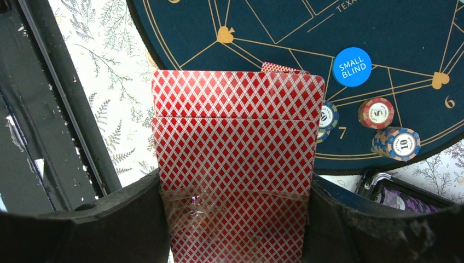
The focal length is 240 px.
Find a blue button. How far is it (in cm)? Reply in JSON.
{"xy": [352, 69], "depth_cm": 30.4}
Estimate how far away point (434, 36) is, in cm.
30.6
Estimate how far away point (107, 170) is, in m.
0.322
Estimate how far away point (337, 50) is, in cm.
30.6
